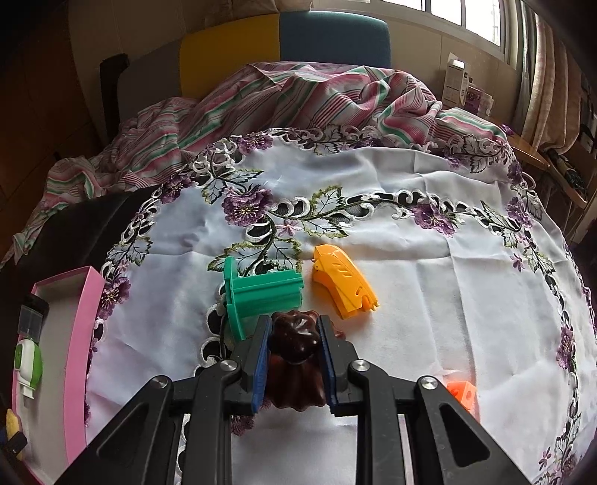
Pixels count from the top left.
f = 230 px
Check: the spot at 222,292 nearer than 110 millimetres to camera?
No

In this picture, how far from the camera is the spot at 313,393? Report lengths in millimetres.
About 106 millimetres

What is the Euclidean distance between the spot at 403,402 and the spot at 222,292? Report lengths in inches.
About 7.0 inches

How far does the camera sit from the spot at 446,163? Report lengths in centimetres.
About 28.4 centimetres

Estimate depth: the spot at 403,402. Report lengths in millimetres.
About 63 millimetres

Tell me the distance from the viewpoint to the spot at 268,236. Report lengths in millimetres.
About 241 millimetres

